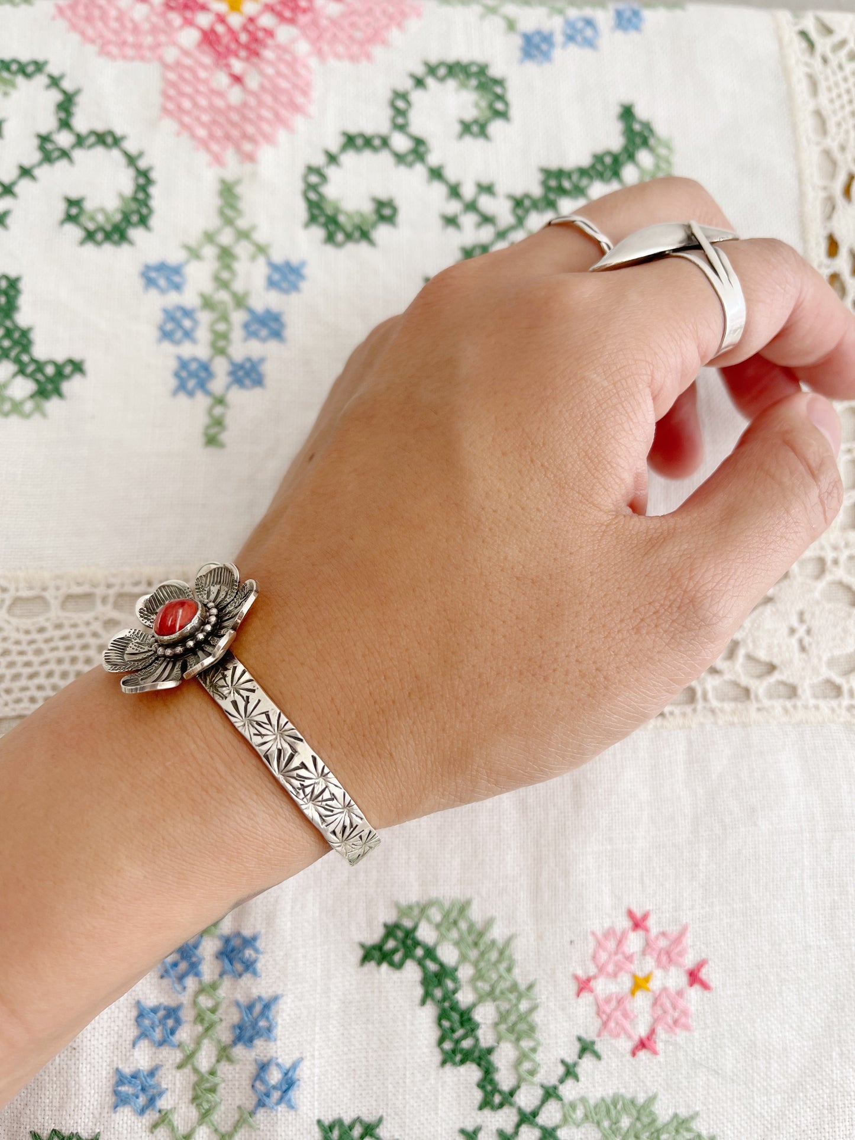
**Question:** What is the maximum extent of the flower-shaped silver ornament at pixel [181, 629]? Measure in meters. Number only.
**Answer:** 0.026

